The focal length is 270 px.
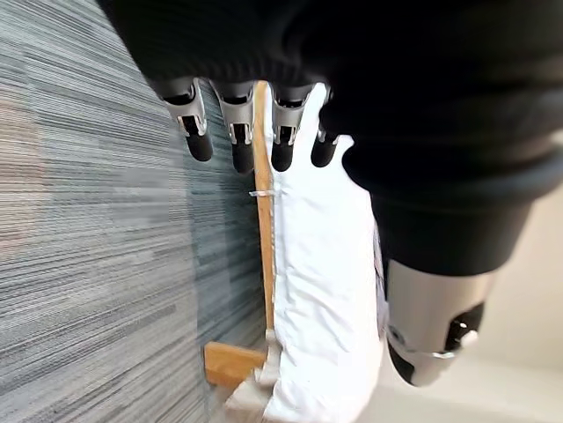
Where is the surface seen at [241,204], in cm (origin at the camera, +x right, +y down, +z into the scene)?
(-18.4, -9.3, 109.7)

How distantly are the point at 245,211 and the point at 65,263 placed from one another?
652 mm

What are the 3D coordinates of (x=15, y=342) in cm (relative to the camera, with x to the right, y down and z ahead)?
(-47.1, 19.9, 47.2)

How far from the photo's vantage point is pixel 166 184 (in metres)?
0.763

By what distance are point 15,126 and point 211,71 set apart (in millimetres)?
604

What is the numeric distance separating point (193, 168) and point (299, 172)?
347 mm

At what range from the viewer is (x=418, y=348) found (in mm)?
100

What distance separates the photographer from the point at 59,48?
0.523 metres

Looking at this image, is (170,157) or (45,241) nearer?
(45,241)

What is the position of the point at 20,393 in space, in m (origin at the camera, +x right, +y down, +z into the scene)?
(-0.472, 0.294, 0.479)

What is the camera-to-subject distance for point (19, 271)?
47.8cm

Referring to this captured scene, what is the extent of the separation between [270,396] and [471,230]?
0.883 meters

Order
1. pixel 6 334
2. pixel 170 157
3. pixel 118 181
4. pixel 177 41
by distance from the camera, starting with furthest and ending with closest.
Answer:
1. pixel 170 157
2. pixel 118 181
3. pixel 6 334
4. pixel 177 41

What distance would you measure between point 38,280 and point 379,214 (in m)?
0.651

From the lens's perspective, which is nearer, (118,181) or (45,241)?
(45,241)

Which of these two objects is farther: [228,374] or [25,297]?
[228,374]

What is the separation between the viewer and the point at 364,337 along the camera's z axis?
75.0 centimetres

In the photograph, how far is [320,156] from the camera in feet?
0.559

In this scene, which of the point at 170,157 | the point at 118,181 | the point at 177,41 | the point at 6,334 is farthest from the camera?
the point at 170,157

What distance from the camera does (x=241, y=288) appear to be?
1.106 metres

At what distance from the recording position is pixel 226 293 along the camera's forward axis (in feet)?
3.327

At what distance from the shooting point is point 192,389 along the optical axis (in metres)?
0.867

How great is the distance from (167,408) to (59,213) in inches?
23.55
